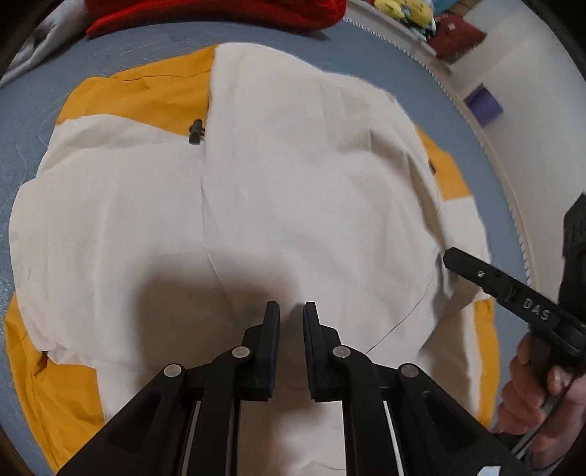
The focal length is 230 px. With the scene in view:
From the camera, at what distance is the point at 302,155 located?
185mm

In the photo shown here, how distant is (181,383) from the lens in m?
0.061

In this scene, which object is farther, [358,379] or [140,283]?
[140,283]

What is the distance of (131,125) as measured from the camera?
0.128 meters

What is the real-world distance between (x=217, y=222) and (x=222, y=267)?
0.100 ft

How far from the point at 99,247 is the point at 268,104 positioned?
0.182 meters

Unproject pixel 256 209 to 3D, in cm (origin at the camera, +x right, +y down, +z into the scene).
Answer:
(-2.5, -2.6, 15.8)

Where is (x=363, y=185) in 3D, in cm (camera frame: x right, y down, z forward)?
(7.0, -6.0, 20.6)

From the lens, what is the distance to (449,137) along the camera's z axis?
18.15 inches

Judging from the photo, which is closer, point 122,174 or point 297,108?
point 122,174

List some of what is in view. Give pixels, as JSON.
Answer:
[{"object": "small black toggle", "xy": [196, 131]}, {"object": "purple box", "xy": [483, 104]}]

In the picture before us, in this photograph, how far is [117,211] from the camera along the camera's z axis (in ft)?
0.381

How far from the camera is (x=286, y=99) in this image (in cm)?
18.7

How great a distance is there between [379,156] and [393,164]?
0.78 inches

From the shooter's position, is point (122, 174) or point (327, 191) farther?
point (327, 191)

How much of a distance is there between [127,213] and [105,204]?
20 millimetres

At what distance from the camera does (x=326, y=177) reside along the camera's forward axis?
19.2cm

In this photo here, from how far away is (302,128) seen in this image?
0.190 metres
